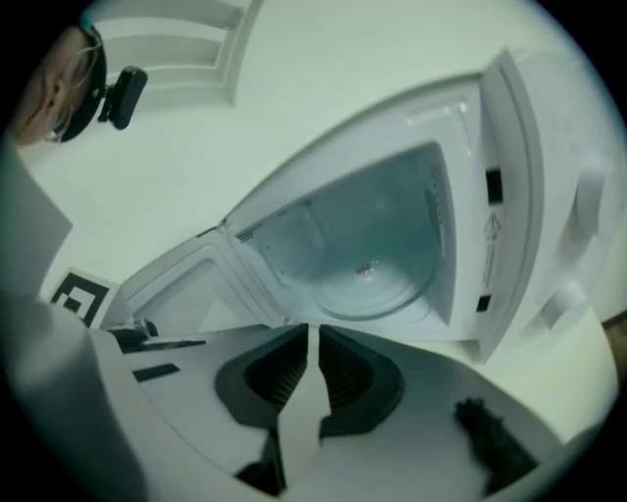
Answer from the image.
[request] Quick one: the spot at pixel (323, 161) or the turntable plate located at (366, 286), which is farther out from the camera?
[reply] turntable plate located at (366, 286)
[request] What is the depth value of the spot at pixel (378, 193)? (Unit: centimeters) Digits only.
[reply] 31.4
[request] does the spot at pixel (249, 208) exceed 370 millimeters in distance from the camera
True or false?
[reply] false
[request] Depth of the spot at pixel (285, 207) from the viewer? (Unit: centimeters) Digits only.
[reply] 14.8
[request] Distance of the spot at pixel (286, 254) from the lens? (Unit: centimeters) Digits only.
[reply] 34.1
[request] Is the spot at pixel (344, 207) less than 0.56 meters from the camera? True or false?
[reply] true
